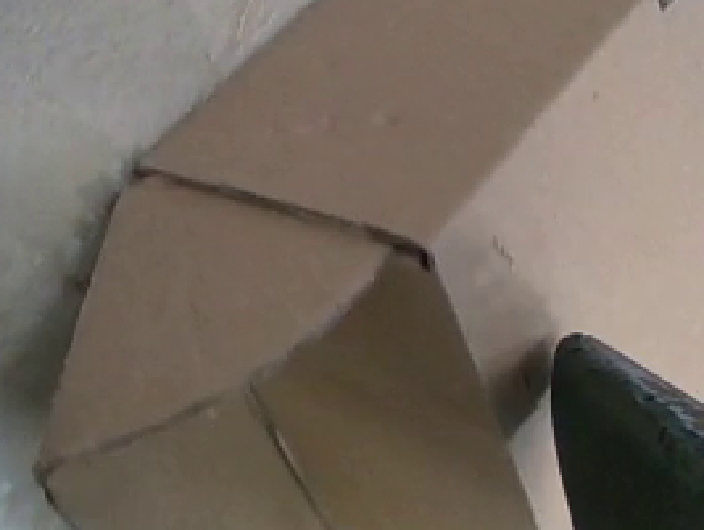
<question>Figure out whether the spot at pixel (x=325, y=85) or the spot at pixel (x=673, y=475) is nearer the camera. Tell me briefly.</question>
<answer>The spot at pixel (x=673, y=475), I think.</answer>
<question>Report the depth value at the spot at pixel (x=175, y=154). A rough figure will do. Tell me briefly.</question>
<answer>Close to 164 mm.</answer>
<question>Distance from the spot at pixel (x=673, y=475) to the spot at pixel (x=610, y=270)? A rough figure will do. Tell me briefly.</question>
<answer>61 mm</answer>
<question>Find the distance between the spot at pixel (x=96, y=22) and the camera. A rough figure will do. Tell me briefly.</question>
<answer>About 157 mm.</answer>
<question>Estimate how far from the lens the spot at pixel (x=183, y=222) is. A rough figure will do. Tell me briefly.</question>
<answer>Maybe 152 mm.</answer>
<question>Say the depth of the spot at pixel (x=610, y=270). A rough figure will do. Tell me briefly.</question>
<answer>The spot at pixel (x=610, y=270) sits about 161 mm away.</answer>
